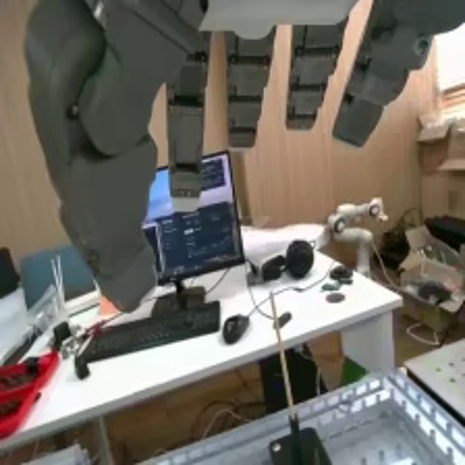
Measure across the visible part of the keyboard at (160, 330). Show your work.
True size ≈ 42.8 cm
Edge pixels: (86, 348), (219, 316)
Size in the image = sqrt((219 - 86)^2 + (348 - 316)^2) = 137 px
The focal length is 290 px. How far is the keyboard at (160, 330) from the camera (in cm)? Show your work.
Distance = focal length * true size / size in the image = 290 * 42.8 / 137 = 90.6 cm
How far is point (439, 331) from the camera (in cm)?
187.7
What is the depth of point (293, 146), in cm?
261.1
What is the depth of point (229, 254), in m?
1.045
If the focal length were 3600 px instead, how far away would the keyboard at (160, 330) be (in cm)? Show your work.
Distance = focal length * true size / size in the image = 3600 * 42.8 / 137 = 1124.7 cm
